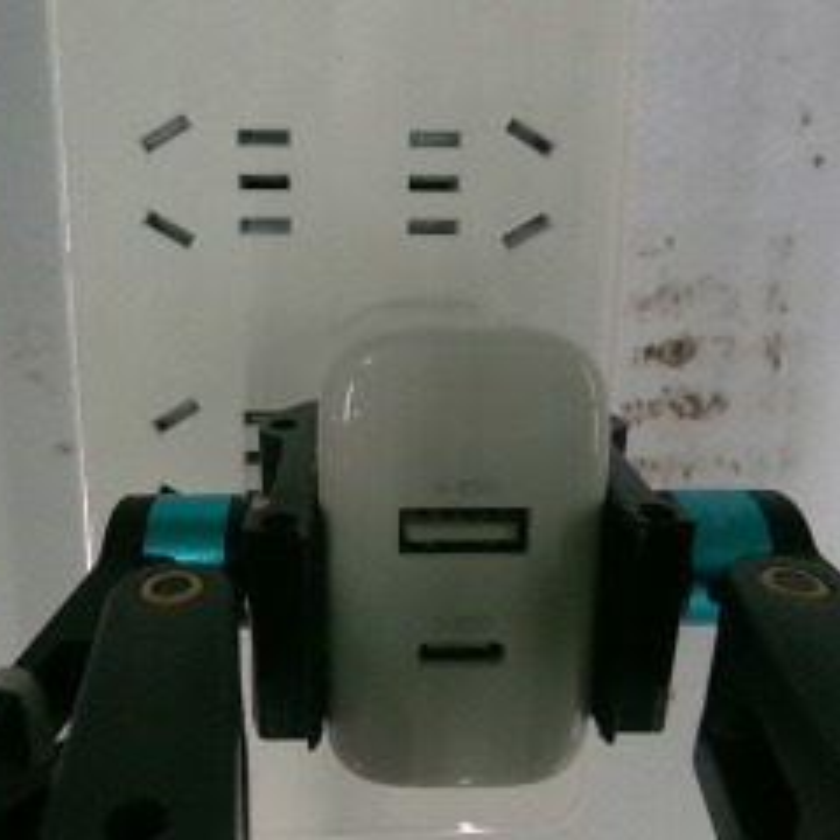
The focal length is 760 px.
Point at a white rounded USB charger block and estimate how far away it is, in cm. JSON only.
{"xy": [463, 575], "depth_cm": 8.3}
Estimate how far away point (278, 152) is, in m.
0.112
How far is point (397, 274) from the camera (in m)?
0.116
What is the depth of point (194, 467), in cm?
12.0
